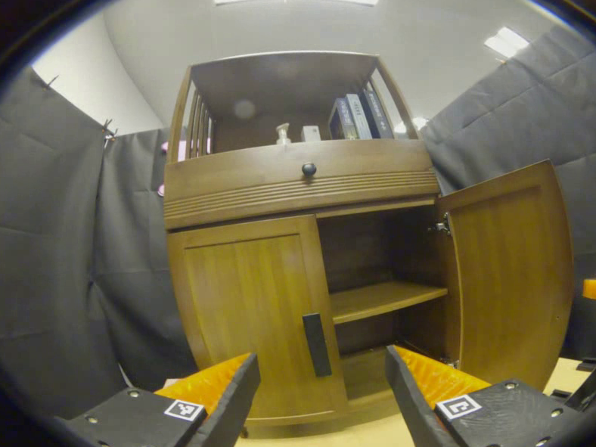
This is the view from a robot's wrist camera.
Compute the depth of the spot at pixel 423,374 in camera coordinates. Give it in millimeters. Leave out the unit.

83

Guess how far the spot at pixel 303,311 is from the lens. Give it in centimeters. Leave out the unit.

35

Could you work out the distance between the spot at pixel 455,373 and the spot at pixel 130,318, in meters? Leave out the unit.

1.05

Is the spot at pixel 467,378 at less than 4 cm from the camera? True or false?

false

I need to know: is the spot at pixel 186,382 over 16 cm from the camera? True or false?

false

